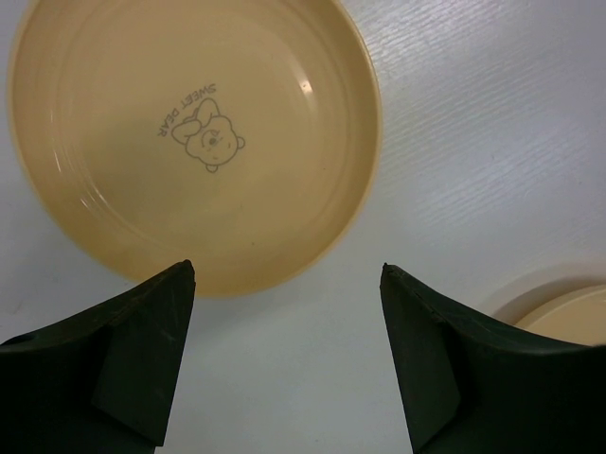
After a 59 millimetres push forward along its pointing axis, is the end effector still shy of the yellow-orange plate at (x=204, y=131)? Answer yes or no.
Yes
what sideways move puts the gripper in line with the yellow-orange plate at (x=204, y=131)?
Close to 53 millimetres to the left.
